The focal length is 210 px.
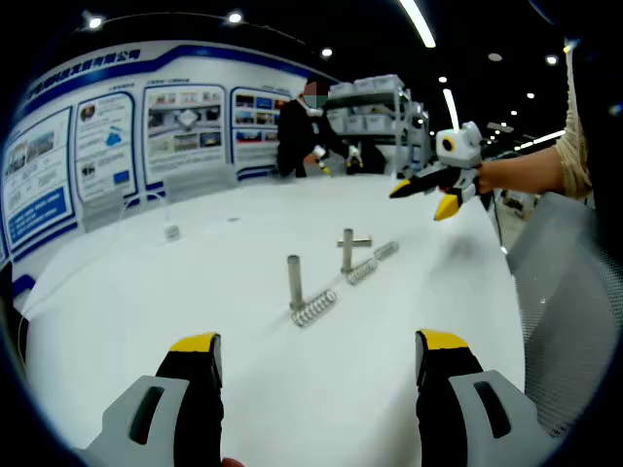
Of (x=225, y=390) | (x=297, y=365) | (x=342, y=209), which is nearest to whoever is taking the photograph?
(x=225, y=390)

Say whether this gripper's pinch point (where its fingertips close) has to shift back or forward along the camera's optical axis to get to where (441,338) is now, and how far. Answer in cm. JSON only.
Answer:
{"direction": "back", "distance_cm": 3.6}

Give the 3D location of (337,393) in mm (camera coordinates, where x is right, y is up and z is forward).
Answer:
(16, -109, 115)

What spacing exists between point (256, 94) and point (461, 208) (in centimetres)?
247.6

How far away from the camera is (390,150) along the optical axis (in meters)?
2.124

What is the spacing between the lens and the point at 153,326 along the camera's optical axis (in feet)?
0.518

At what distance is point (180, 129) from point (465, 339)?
7.587 ft

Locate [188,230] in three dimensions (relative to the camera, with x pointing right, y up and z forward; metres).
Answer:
(-0.313, 0.021, 0.443)

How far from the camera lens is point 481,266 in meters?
0.255

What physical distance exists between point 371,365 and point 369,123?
2.726 m

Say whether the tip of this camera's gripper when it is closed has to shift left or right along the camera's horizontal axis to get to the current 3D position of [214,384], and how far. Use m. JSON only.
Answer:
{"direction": "left", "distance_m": 0.049}

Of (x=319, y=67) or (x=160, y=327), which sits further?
(x=319, y=67)

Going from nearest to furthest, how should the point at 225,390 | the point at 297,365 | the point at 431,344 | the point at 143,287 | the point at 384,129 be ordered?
the point at 431,344 < the point at 225,390 < the point at 297,365 < the point at 143,287 < the point at 384,129

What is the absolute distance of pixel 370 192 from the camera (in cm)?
83.6

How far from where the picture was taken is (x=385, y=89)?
1.847m

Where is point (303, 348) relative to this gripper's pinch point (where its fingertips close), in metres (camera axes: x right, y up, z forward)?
(-0.013, -0.034, 0.041)

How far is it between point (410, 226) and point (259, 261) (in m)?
0.334

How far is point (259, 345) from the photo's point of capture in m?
0.158

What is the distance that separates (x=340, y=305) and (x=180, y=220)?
21.75 inches

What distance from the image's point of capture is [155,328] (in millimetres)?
156

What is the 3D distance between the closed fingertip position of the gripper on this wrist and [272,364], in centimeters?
6.1

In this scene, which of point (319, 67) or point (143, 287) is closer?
point (143, 287)

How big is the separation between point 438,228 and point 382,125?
227.4 cm

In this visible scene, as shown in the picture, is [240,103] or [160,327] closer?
[160,327]

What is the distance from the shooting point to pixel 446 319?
170 mm

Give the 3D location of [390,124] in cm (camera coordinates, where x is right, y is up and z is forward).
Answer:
(92.6, 139.9, 211.9)

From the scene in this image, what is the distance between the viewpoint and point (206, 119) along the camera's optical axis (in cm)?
167.5
